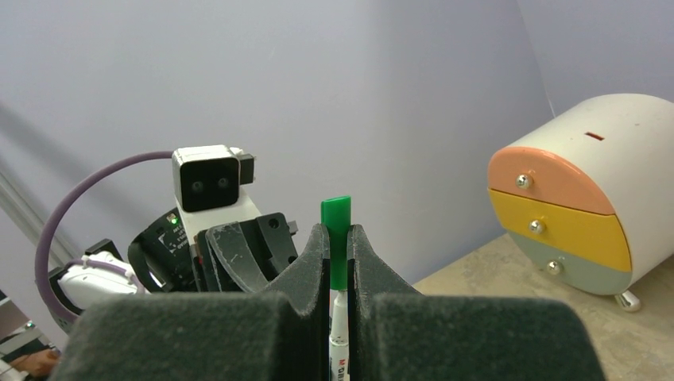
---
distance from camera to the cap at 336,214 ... 5.3 inches
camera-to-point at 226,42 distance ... 25.1 inches
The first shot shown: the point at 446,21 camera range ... 26.6 inches
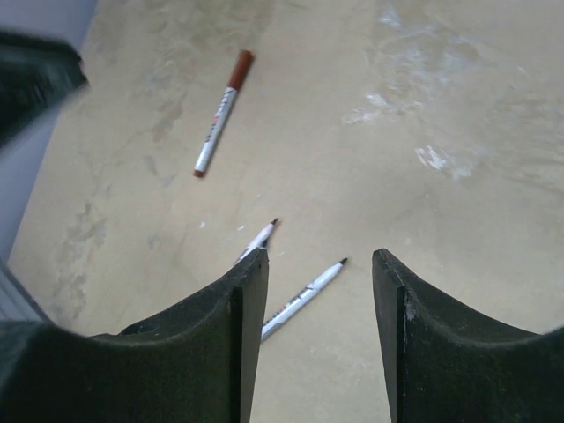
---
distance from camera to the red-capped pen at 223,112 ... 16.2 inches
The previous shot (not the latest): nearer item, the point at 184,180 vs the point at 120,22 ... the point at 184,180
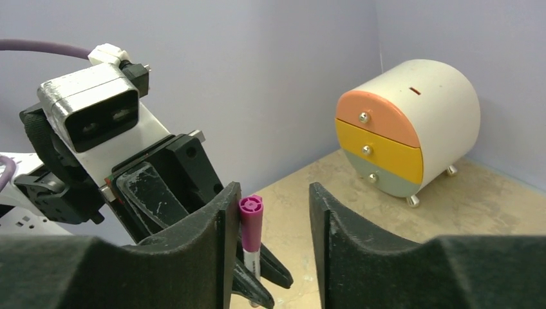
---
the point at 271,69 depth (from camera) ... 27.8 inches
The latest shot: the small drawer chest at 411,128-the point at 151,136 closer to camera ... the point at 151,136
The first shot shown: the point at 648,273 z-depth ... 19.3 inches
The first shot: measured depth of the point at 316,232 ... 5.2 inches
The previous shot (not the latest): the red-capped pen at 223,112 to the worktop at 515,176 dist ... 11.4 inches
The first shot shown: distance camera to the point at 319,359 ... 2.4 inches
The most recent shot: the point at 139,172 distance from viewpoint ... 6.6 inches
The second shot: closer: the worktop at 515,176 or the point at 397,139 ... the worktop at 515,176
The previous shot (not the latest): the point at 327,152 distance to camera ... 13.0 inches
